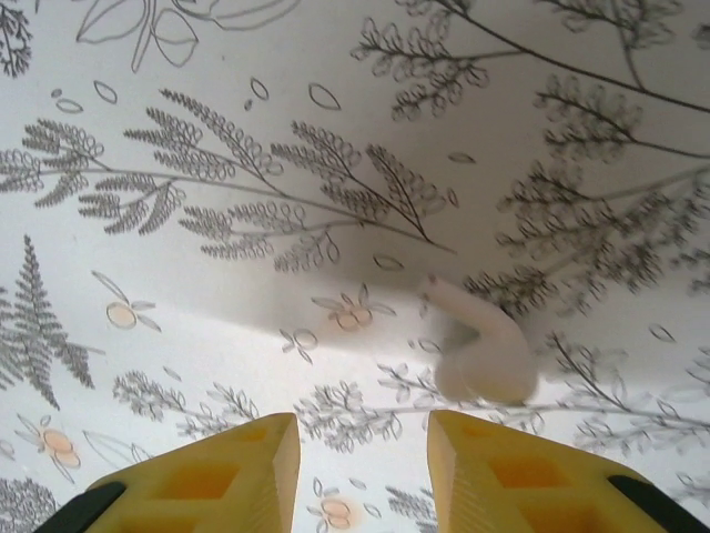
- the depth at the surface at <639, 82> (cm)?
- Roughly 7 cm
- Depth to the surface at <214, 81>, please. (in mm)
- Roughly 87 mm
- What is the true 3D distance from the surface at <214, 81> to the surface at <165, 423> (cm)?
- Roughly 10 cm
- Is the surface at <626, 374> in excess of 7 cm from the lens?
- Yes
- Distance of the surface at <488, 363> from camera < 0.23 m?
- Yes
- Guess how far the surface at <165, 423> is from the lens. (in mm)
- Roughly 133 mm
